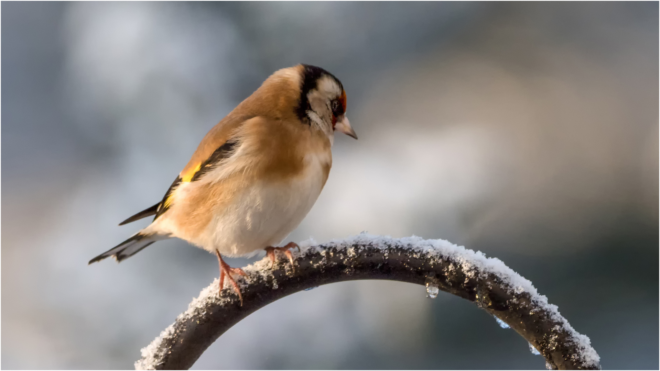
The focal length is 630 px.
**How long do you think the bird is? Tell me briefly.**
around 114 mm

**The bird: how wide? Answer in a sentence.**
That'd be about 47 mm.

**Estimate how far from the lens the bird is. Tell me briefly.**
Close to 220 mm.

